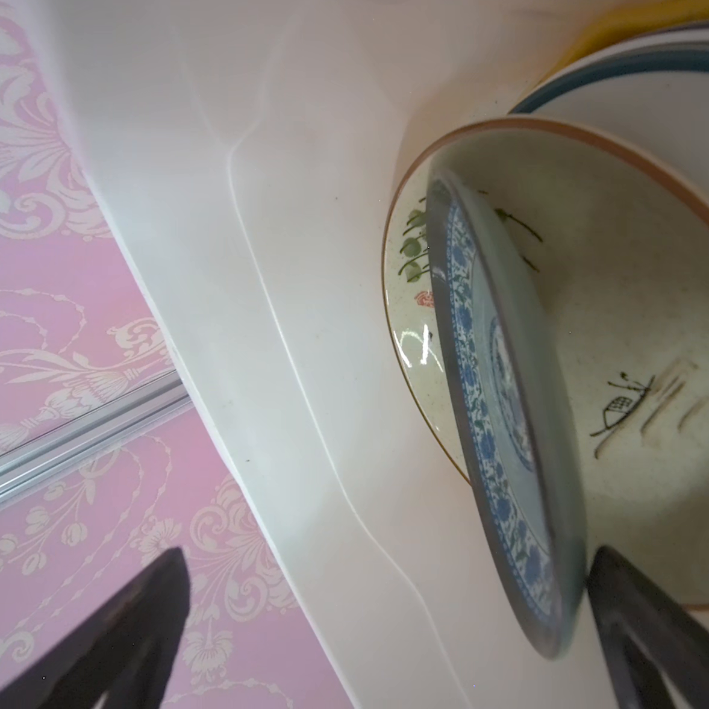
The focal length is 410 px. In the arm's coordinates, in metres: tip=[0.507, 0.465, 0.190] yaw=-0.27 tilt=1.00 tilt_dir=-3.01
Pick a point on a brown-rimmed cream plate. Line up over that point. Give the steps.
Brown-rimmed cream plate: at (681, 393)
Going straight down, the gripper lands at: (634, 364)
Gap right in the image ≈ 0.015 m
Gap up in the image ≈ 0.002 m
Image right, in the arm's axes = (cos(yaw), sin(yaw)) = (cos(-0.27), sin(-0.27)) = (0.964, -0.267)
Image up, in the arm's axes = (-sin(yaw), cos(yaw)) = (0.267, 0.964)
Move = gap right × image right + gap up × image up = 0.015 × (0.964, -0.267) + 0.002 × (0.267, 0.964) = (0.015, -0.002) m
Target = tip + move = (0.507, 0.465) + (0.015, -0.002) = (0.522, 0.463) m
Length of the move = √(0.015² + (-0.002)²) = 0.015 m
Lined up to begin with (within 0.02 m)? 0.015 < 0.02, so yes
